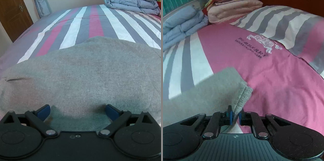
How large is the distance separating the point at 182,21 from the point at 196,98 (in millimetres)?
726

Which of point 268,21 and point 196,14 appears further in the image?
point 196,14

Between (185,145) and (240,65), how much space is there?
8.84 inches

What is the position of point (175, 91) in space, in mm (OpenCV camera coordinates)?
(-204, 30, 218)

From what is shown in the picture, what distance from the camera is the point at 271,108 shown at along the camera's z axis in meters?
0.161

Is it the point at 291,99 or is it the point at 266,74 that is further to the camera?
the point at 266,74

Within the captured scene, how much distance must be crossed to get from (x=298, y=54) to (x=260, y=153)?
289 millimetres

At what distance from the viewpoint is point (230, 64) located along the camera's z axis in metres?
0.250

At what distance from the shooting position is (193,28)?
1.963 feet

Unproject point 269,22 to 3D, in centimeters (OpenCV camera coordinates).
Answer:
(12.2, -26.0, 33.9)

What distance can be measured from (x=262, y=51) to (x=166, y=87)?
344 mm

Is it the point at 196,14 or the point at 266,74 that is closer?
the point at 266,74

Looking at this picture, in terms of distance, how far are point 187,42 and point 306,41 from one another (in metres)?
0.625

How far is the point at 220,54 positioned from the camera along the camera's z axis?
0.962 ft

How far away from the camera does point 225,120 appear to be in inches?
3.42

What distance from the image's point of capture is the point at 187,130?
0.052 m

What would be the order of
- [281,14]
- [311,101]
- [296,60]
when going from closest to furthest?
[311,101] → [296,60] → [281,14]

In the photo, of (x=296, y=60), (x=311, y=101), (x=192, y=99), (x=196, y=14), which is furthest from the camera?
(x=196, y=14)

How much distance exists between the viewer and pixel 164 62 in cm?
38.8

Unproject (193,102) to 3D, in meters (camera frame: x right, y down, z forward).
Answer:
(-0.118, 0.052, 0.190)

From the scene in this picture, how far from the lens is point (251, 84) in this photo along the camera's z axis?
0.201 meters

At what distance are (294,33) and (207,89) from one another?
0.334 meters

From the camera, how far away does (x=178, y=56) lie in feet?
1.197
